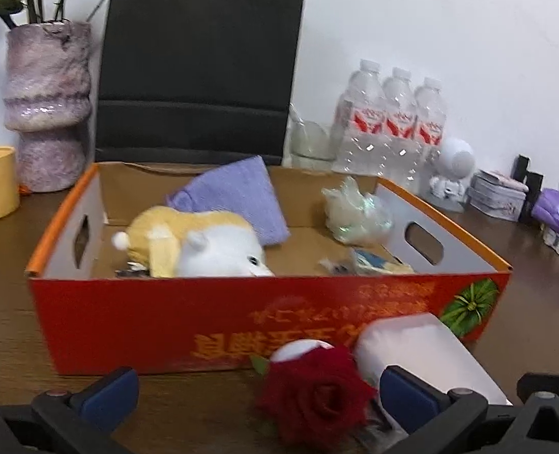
Input: Give me the range from the camera to the red cardboard box at (160, 327). In cm, please.
Output: 19.1
Input: Compare the depth of the yellow-and-white plush toy at (201, 248) and the spot at pixel (78, 432); which is closer to the camera?
Output: spot at pixel (78, 432)
Input: Range to the spot at pixel (498, 108)? In cm, please.
Output: 68.5
Input: Straight-line distance, the yellow-and-white plush toy at (201, 248) to the spot at pixel (451, 312)? In cm, please.
Output: 18.3
Input: So how far away from us is the spot at pixel (431, 343) in this picture? In cm, please.
Output: 21.6
Input: Which of the spot at pixel (179, 358) and the spot at pixel (436, 301) is the camera farther from?
Output: spot at pixel (436, 301)
Input: How far would I have to move to get from the spot at pixel (78, 432) to the red cardboard box at (160, 327) in a straight line? In cm, please.
Output: 12.8
